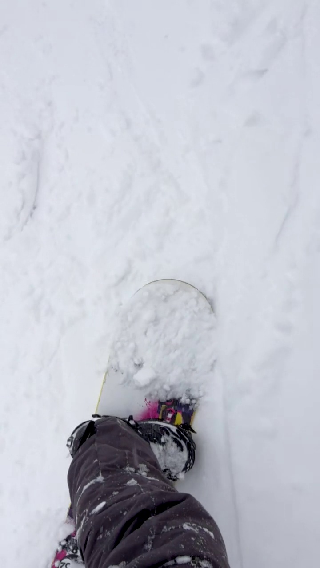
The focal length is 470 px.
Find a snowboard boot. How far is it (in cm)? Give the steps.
Pixel: (158, 438)
Endpoints: (74, 429), (194, 450)
Apparent size = sqrt((194 - 74)^2 + (450 - 429)^2) = 122 px
Physical size: about 29.0 cm
Distance from the camera = focal length * physical size / apparent size = 470 * 29.0 / 122 = 111.7 cm
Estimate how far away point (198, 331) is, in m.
1.163
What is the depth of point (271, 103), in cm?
115.2
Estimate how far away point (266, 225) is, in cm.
113.6
